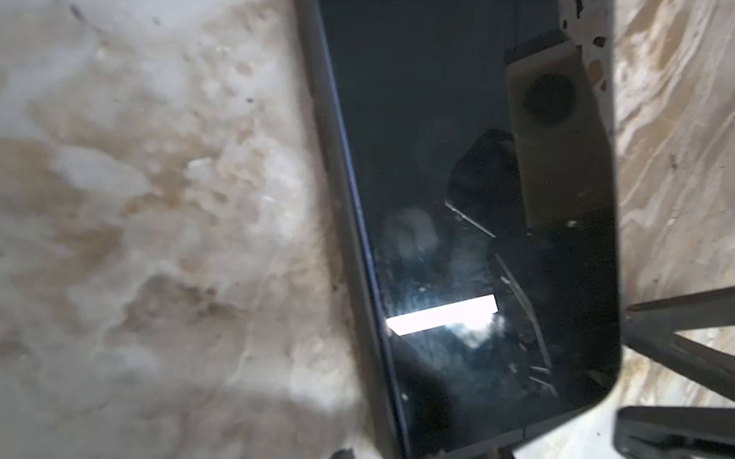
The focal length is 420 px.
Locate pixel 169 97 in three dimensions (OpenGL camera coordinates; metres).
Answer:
(-0.034, 0.022, -0.080)

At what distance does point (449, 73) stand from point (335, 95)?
26 mm

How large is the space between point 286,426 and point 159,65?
0.074m

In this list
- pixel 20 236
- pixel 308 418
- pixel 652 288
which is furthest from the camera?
pixel 652 288

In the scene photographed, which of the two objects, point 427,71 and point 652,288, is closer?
point 427,71

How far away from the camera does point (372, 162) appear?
0.295ft

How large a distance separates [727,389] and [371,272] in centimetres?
12.6

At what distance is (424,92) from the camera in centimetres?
9.1

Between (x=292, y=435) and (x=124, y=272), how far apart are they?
0.162 feet

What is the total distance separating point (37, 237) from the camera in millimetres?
77

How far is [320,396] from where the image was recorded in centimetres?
10.2

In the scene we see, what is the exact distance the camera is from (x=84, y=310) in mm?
82

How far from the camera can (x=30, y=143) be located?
75 mm

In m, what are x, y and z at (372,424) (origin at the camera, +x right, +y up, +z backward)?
(0.002, -0.047, -0.109)

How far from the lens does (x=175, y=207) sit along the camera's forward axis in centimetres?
8.4

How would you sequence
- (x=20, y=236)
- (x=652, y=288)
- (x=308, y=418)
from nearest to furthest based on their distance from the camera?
(x=20, y=236) < (x=308, y=418) < (x=652, y=288)

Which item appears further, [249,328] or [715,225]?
[715,225]

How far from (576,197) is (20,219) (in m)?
0.117

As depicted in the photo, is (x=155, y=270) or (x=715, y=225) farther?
(x=715, y=225)

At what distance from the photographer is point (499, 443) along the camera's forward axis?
111 mm

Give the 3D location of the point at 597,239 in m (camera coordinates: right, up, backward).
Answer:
(0.067, -0.003, -0.113)

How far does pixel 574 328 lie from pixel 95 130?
4.66 inches

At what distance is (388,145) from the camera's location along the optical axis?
0.090 meters
